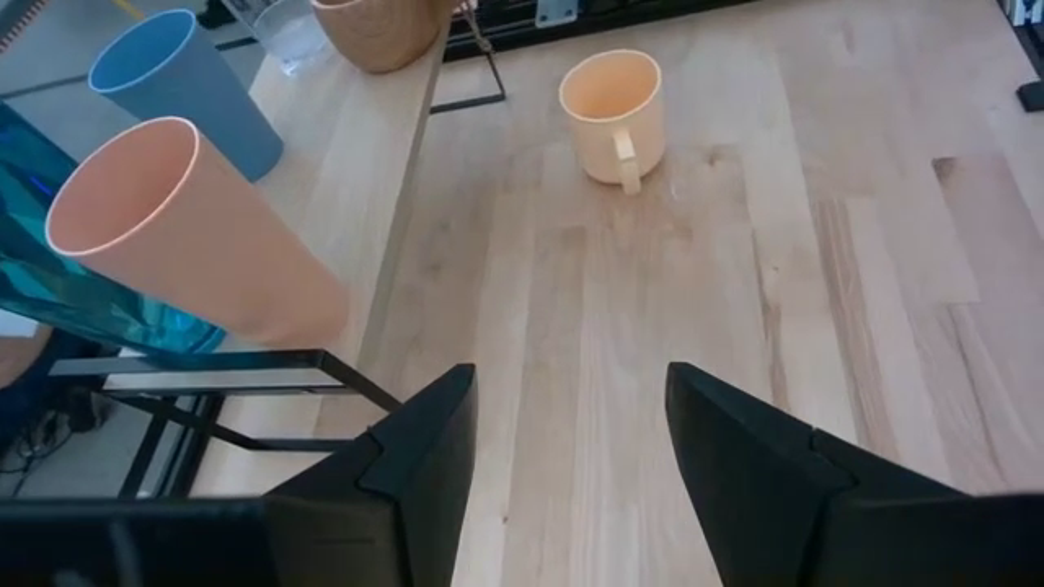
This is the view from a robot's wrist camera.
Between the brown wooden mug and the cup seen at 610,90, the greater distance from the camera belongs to the cup.
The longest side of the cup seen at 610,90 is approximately eleven centimetres.
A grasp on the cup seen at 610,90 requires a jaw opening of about eight centimetres.
